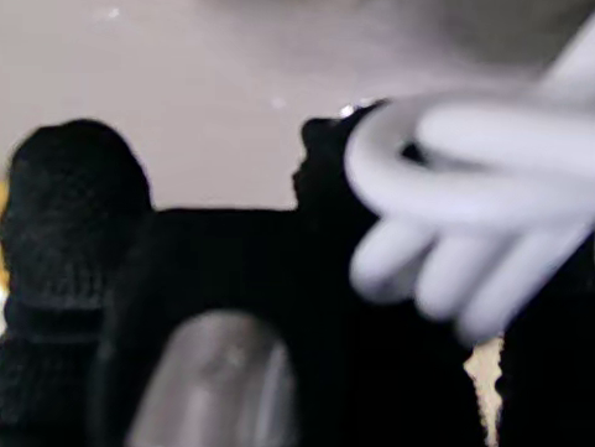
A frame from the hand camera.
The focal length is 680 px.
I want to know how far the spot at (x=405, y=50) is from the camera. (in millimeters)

Approximately 117 mm

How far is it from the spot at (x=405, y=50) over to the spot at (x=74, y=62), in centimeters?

Approximately 7.4 cm

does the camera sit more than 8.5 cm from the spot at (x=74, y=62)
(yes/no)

Yes

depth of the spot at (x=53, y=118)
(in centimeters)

Approximately 19.4 cm

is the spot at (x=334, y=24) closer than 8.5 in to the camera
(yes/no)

Yes

